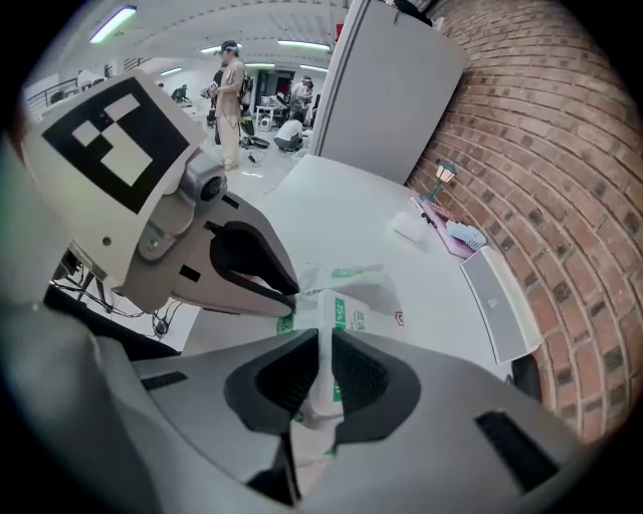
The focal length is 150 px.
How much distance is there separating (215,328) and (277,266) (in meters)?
0.094

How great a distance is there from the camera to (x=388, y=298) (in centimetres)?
15.5

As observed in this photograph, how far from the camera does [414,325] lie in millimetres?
181

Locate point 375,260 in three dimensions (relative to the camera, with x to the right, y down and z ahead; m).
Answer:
(0.083, 0.007, 0.242)

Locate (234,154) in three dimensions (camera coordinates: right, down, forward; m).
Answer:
(-1.201, -1.373, 1.638)

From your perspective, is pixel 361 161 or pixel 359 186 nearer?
pixel 359 186

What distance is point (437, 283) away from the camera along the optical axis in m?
0.246

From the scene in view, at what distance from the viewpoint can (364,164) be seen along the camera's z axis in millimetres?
696

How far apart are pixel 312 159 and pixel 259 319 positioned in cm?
56.0

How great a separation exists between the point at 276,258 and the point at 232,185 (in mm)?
1944

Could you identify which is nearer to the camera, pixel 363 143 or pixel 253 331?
pixel 253 331

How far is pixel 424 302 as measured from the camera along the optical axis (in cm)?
21.1

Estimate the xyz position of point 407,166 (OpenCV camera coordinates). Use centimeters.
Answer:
(43.5, -47.4, 67.2)

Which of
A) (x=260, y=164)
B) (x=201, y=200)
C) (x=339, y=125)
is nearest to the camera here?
(x=201, y=200)

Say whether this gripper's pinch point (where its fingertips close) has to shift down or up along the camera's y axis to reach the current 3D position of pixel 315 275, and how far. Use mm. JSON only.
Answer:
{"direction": "up", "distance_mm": 33}

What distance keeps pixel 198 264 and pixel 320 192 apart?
0.317 metres

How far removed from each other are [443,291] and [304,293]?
0.260 metres

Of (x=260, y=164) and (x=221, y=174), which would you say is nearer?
(x=221, y=174)

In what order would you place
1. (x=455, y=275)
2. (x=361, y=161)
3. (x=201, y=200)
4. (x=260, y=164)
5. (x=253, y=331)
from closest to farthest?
(x=201, y=200) < (x=253, y=331) < (x=455, y=275) < (x=361, y=161) < (x=260, y=164)

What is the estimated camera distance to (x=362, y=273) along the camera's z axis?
158 mm

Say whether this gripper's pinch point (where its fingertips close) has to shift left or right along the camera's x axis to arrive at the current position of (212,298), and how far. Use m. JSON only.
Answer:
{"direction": "left", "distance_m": 0.065}

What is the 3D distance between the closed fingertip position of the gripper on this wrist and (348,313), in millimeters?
37

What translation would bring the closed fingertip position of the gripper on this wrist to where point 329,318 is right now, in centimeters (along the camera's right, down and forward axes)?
(1.1, 0.3, 2.5)

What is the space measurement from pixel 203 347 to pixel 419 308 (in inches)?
10.86

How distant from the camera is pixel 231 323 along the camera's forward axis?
0.134 meters

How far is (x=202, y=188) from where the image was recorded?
6.6cm

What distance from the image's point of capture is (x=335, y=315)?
128mm
